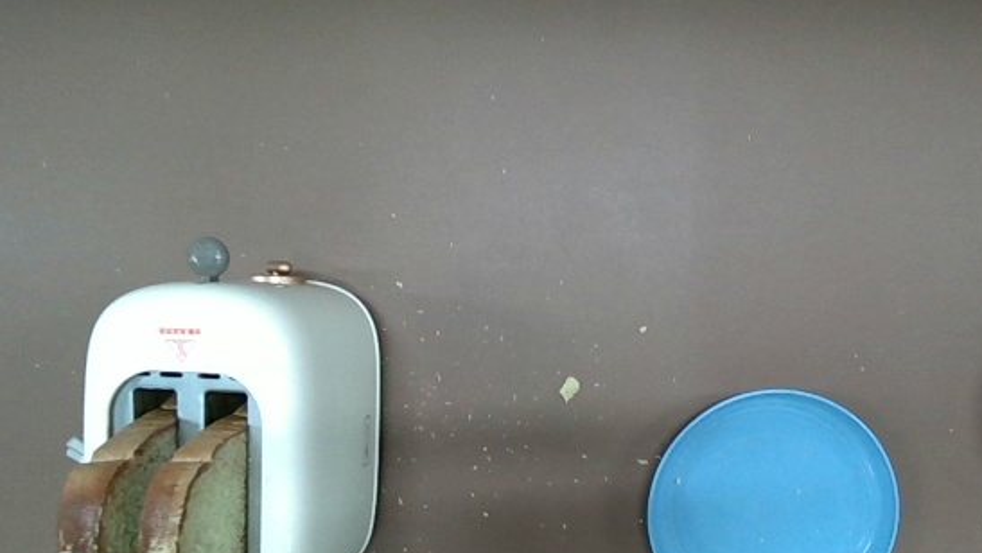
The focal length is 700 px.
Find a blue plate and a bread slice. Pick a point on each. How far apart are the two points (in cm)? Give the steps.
Blue plate: at (776, 487), depth ≈ 55.7 cm
Bread slice: at (97, 523), depth ≈ 33.2 cm
Offset across the image ≈ 39.1 cm
Depth offset = 55.7 - 33.2 = 22.5 cm
Total distance = √(offset across the image² + depth offset²) = √(39.1² + 22.5²) = 45.1 cm
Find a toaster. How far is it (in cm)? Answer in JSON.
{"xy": [280, 343], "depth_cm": 39.7}
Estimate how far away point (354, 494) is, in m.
0.497
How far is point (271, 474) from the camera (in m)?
0.399
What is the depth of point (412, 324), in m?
0.552
